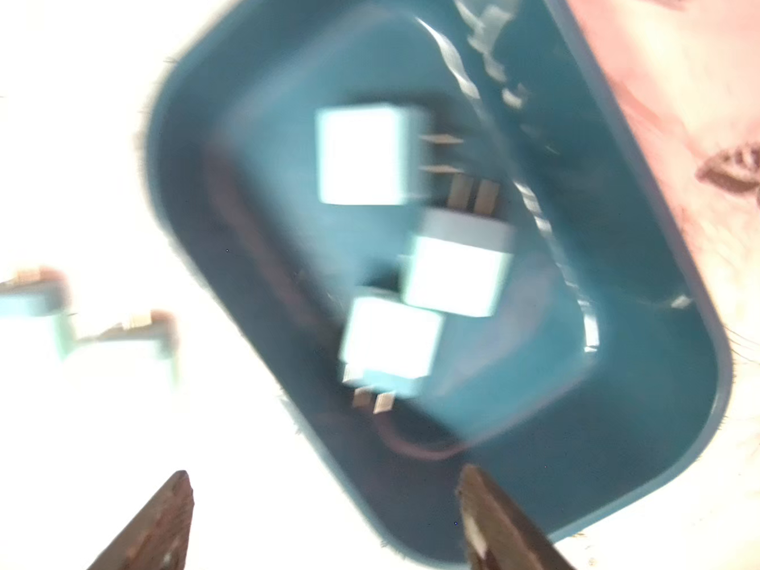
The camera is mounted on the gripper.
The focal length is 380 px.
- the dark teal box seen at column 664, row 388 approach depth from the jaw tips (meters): 0.078
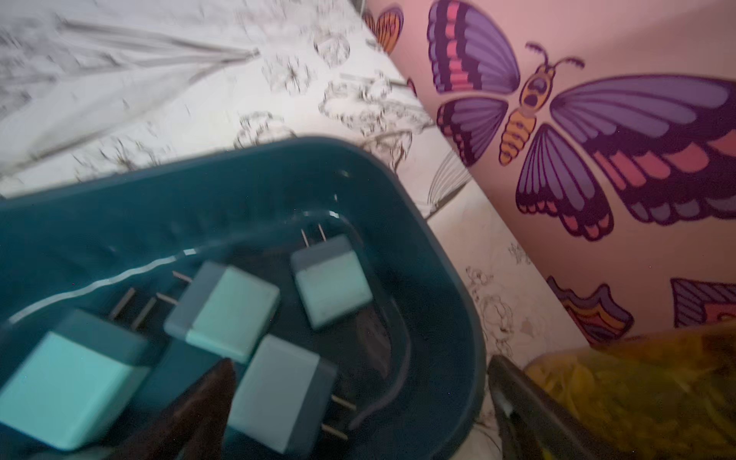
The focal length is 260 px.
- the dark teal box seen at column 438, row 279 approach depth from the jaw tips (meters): 0.058
